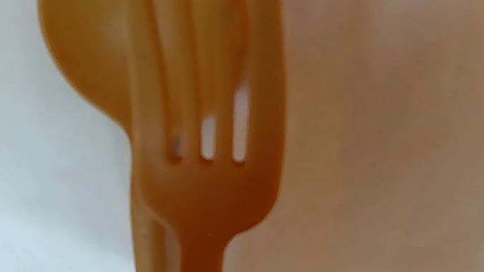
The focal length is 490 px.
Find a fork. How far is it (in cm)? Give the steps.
Pixel: (209, 201)
Edges: (132, 162), (282, 152)
Size in the image = √((282 − 132)² + (162 − 152)²) = 150 px
True size ≈ 2.5 cm
Depth = focal length × true size / size in the image = 490 × 2.5 / 150 = 8.2 cm
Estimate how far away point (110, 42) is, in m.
0.089
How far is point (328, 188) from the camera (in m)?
0.096
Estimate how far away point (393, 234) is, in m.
0.094
